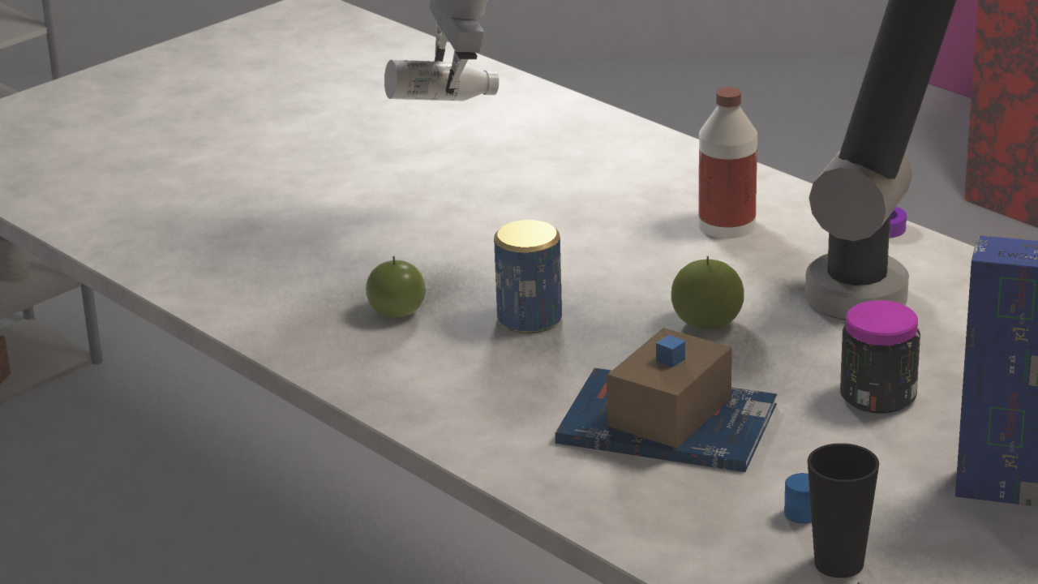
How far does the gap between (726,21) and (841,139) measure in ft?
1.636

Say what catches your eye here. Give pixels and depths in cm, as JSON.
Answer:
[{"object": "cube", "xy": [671, 350], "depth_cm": 241.4}, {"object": "cylinder", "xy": [797, 498], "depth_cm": 228.6}]

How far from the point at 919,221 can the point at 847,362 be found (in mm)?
2099

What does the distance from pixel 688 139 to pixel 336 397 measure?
2.499 ft

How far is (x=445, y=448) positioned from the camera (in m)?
2.440

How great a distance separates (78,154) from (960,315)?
3.913ft

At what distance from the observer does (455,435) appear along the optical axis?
246.3cm

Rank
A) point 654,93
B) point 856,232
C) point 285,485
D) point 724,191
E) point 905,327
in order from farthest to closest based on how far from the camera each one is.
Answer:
point 654,93 > point 285,485 > point 724,191 > point 856,232 > point 905,327

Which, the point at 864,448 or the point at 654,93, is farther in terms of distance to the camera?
the point at 654,93

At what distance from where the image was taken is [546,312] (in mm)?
2637

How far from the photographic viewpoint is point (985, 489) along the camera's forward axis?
7.604 feet

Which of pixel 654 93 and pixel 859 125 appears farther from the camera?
pixel 654 93

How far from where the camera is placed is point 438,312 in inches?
106.21

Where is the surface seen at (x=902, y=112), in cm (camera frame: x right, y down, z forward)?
(41.5, -19.4, 253.7)

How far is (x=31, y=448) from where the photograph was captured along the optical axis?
12.744ft

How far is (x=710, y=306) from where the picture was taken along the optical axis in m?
2.599

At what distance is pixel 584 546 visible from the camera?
2.277m

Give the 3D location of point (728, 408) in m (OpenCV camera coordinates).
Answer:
(0.220, 0.122, 2.469)
